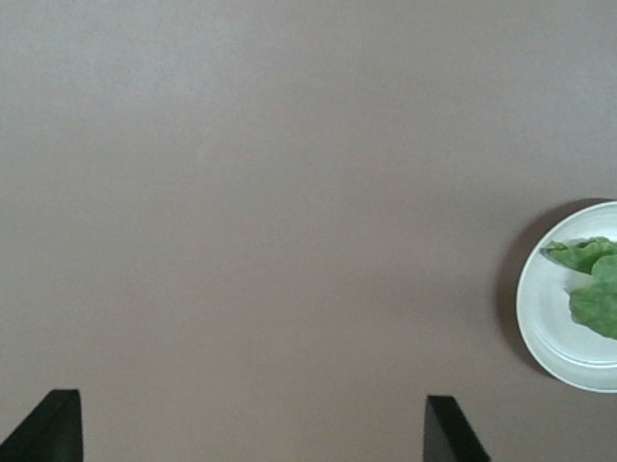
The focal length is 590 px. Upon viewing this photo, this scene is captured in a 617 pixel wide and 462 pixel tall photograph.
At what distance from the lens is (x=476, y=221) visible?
0.60m

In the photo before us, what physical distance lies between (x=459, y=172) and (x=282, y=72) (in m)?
0.20

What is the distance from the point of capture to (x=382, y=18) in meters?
0.56

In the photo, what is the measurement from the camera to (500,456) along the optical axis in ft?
2.15

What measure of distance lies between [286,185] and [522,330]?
28.0cm

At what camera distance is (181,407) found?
649 millimetres

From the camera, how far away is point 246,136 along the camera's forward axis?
0.59m

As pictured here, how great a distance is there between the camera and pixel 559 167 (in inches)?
23.19

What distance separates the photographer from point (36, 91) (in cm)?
58.1

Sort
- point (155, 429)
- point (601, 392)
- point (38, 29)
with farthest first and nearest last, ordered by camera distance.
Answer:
point (155, 429)
point (601, 392)
point (38, 29)

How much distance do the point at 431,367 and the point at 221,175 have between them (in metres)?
0.30

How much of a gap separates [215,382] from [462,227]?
0.31 metres

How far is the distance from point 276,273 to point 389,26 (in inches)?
10.79

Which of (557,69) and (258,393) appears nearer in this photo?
(557,69)

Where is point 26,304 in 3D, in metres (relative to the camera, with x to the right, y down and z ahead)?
(-0.308, 0.080, 0.628)

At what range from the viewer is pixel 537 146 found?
23.04 inches

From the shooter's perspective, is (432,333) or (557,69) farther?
(432,333)

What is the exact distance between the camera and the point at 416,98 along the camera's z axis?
0.58 meters

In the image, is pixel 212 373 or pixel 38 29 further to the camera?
pixel 212 373

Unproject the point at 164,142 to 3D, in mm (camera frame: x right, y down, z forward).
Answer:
(-147, -91, 590)

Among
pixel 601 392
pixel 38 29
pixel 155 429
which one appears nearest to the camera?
pixel 38 29

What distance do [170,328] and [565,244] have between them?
1.376ft

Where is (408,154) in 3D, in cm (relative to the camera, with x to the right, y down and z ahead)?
(10.0, -7.8, 58.9)
